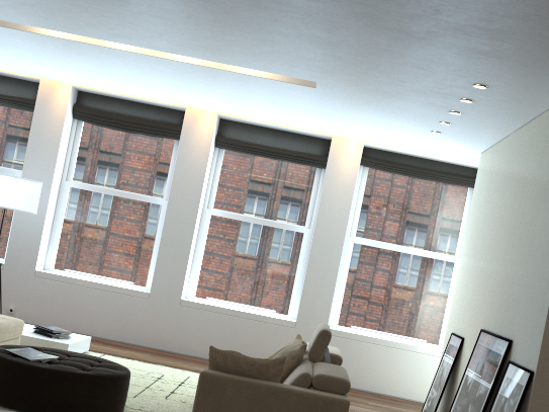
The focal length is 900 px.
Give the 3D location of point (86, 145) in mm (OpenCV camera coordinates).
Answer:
(-2400, -768, 11613)

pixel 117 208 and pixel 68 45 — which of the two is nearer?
pixel 68 45

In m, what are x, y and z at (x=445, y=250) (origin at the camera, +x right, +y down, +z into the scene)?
(2.18, 0.57, 11.34)

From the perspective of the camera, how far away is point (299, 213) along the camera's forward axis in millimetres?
11448

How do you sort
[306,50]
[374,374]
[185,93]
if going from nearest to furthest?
[306,50]
[185,93]
[374,374]

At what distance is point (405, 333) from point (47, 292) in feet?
14.8

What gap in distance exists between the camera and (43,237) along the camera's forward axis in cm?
1127

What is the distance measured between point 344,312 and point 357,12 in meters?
6.21

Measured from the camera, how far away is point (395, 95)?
25.9 feet

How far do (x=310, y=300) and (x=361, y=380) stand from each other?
1.17 metres

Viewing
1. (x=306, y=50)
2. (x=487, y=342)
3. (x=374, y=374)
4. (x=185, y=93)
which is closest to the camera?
(x=306, y=50)

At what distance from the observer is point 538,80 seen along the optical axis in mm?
6371

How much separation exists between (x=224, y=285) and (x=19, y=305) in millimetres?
2543

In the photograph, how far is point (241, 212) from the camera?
1148 cm

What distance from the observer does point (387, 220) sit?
11392 mm

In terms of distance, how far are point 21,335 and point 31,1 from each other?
331cm

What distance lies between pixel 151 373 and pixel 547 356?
4406mm

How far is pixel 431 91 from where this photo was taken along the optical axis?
7.44 meters

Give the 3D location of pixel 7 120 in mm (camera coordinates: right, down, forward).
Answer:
(-3410, -1077, 11676)

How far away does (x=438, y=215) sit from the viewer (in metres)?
11.4

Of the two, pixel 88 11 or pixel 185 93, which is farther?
pixel 185 93

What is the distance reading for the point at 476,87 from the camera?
6.94 metres

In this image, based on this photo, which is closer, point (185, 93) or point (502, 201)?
point (502, 201)
